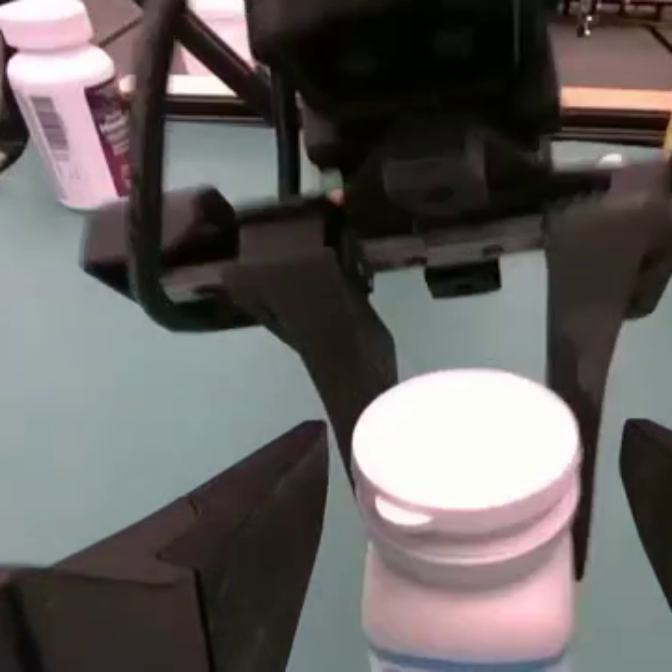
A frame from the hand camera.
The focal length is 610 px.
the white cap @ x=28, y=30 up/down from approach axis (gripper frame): up: 4 inches
